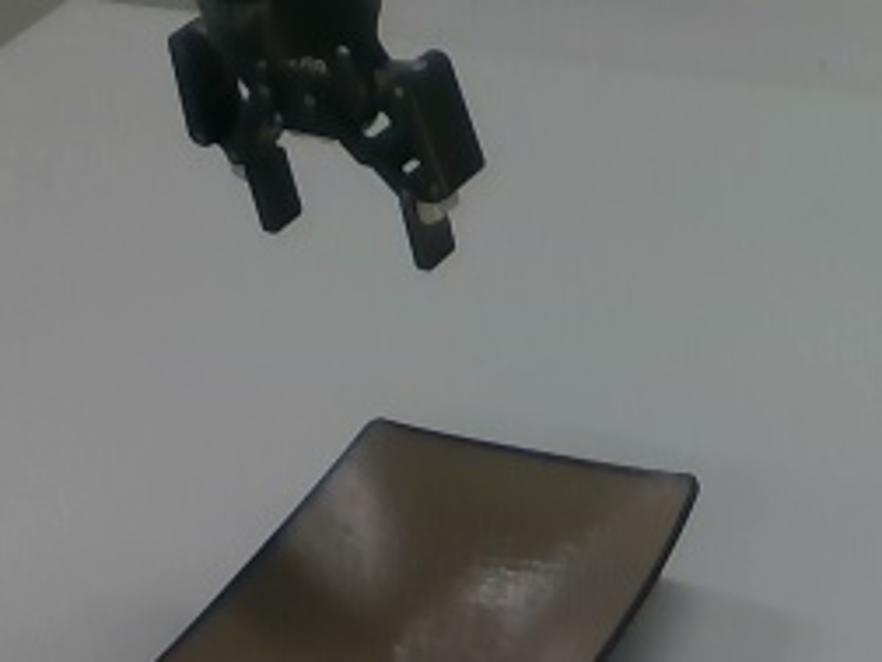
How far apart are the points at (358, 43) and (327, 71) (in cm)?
2.1
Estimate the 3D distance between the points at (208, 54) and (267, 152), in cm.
5.5
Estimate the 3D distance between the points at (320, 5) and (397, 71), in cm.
4.2
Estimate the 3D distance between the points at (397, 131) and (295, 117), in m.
0.048
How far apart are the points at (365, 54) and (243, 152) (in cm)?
10.1
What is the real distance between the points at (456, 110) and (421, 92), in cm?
2.3
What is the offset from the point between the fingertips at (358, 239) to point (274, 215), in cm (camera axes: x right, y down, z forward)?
-4.2, -1.1, 1.3
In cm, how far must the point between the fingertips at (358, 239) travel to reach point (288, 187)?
4.7
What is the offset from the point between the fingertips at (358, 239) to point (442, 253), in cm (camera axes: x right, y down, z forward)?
4.4, 0.6, -3.4
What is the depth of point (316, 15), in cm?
88.1
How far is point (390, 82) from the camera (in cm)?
89.0
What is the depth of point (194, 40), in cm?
95.0
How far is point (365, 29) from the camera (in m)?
0.901
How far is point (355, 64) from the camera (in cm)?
90.1
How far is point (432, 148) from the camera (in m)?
0.899
